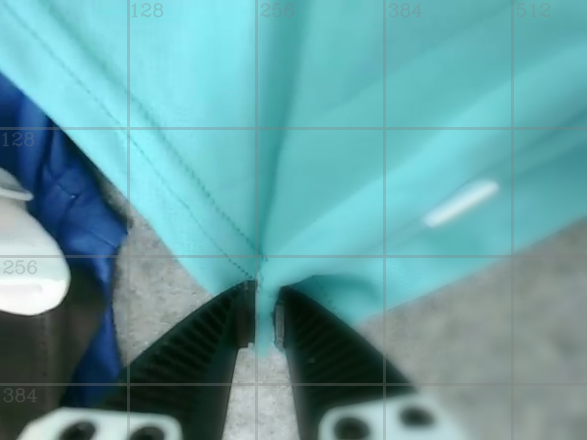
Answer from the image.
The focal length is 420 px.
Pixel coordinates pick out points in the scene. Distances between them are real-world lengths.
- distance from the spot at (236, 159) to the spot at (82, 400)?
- Between the spot at (236, 159) and the spot at (82, 400), the distance is 3.9 inches.
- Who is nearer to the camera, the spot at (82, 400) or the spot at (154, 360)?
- Of the spot at (82, 400) and the spot at (154, 360), the shallower in depth is the spot at (154, 360).
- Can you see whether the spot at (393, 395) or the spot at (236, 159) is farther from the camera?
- Comparing how far the spot at (393, 395) and the spot at (236, 159) are from the camera, the farther is the spot at (236, 159).
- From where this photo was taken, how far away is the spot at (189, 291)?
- Seen from the camera, the spot at (189, 291) lies at a depth of 5.4 inches.
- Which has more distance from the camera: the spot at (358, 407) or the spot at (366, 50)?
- Measured from the camera, the farther of the spot at (366, 50) and the spot at (358, 407) is the spot at (366, 50).
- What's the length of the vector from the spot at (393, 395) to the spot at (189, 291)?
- The distance of the spot at (393, 395) from the spot at (189, 291) is about 3.1 inches.
